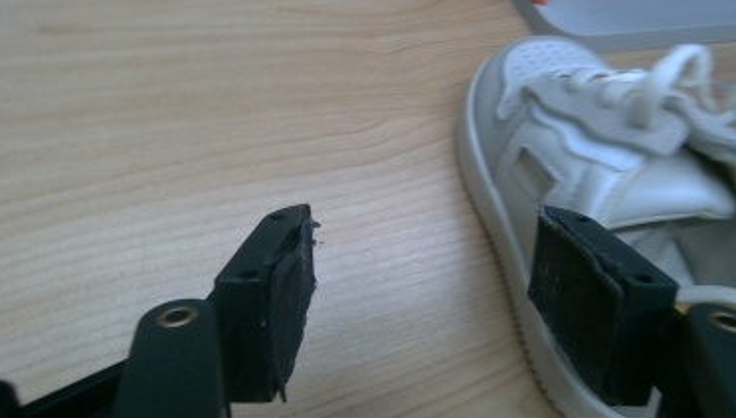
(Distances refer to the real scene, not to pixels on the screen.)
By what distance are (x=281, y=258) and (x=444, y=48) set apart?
7.49 inches

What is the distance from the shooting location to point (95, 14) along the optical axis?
8.85 inches

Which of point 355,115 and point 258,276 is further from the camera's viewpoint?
point 355,115

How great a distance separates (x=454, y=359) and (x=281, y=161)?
0.342 ft

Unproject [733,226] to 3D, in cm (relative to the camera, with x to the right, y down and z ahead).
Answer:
(10.6, 0.5, 12.0)

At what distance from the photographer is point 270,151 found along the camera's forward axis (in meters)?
0.19

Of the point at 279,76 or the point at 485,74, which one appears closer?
the point at 485,74

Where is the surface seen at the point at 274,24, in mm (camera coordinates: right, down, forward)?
(-50, -99, 232)

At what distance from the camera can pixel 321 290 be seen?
0.15 m

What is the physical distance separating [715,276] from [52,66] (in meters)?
0.28

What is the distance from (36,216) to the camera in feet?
0.53

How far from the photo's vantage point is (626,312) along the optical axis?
0.07 metres

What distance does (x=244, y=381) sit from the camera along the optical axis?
73mm

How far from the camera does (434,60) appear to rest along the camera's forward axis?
8.90 inches

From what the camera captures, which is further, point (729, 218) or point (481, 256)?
point (481, 256)

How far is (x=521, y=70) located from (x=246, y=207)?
12.0cm

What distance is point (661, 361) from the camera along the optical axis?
2.63 inches

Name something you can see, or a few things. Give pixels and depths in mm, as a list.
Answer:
- table [161,123]: 189 mm
